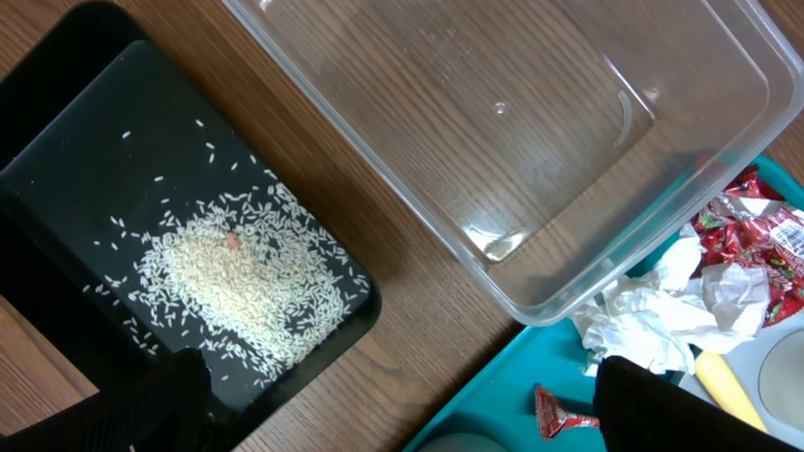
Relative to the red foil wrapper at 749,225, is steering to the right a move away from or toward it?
toward

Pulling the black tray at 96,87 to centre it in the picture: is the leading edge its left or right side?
right

